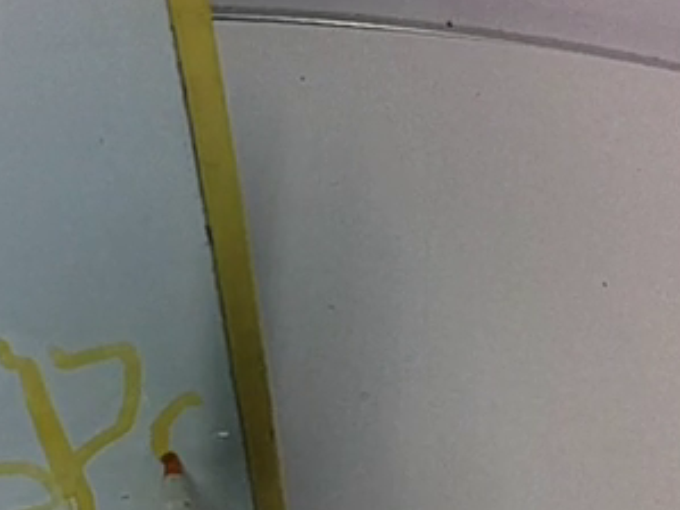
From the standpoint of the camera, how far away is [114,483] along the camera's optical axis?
0.138m

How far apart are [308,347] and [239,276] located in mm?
157

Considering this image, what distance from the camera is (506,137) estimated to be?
0.369 metres

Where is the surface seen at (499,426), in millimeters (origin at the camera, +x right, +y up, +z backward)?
(57, -59, -269)

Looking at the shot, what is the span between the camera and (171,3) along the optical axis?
10.9cm

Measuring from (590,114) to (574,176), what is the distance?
5.2cm

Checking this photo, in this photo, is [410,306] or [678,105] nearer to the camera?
[410,306]

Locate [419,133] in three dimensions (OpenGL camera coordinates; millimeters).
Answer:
(38, 57, -364)

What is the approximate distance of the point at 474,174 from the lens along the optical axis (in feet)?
1.149

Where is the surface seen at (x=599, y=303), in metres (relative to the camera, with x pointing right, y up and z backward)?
(0.106, -0.017, -0.309)

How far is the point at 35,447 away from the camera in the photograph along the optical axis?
0.130 metres

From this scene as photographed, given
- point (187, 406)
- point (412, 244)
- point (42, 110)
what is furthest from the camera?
point (412, 244)

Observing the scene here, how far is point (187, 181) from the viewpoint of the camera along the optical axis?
120 mm

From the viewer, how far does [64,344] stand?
0.124 metres

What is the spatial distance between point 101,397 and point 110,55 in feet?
0.194

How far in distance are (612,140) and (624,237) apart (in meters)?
0.067

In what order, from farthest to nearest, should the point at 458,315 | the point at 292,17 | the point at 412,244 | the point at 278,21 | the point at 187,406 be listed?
the point at 292,17 → the point at 278,21 → the point at 412,244 → the point at 458,315 → the point at 187,406

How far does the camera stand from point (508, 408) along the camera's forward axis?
27.4cm

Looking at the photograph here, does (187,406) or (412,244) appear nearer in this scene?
(187,406)

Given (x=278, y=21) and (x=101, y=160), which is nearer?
(x=101, y=160)

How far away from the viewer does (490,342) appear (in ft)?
0.957

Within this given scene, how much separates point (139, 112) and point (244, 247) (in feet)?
0.092

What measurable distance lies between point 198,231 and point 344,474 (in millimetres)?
151
